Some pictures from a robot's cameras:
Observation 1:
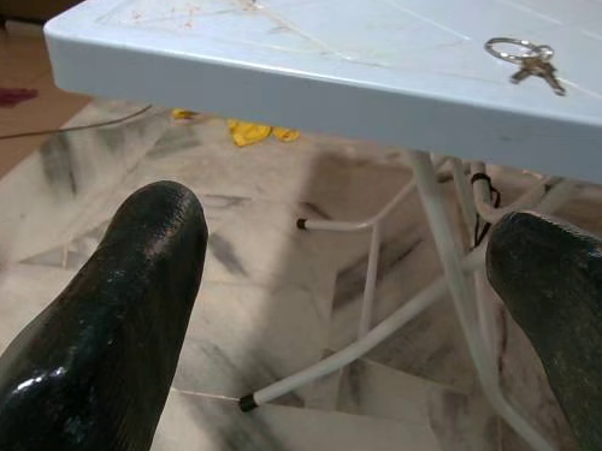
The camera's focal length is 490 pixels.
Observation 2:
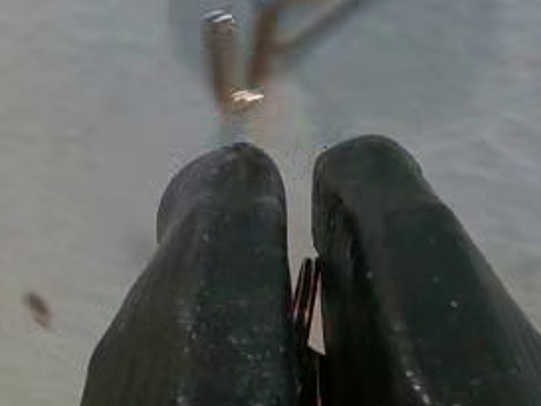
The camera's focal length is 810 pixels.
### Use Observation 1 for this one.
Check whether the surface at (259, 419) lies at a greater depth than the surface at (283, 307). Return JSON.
{"result": false}

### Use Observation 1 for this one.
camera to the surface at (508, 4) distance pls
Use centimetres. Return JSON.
{"result_cm": 42.6}

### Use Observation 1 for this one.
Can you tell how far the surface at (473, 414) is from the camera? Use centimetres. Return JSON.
{"result_cm": 89.1}

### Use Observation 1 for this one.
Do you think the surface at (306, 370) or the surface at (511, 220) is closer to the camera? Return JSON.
{"result": "surface at (511, 220)"}

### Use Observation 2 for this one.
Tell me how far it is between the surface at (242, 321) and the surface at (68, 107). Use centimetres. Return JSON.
{"result_cm": 11.7}

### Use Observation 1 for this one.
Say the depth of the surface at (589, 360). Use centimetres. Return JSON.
{"result_cm": 7.2}

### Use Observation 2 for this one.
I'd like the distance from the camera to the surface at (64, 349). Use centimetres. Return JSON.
{"result_cm": 18.5}

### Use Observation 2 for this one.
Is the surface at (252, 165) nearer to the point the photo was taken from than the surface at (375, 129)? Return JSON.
{"result": true}

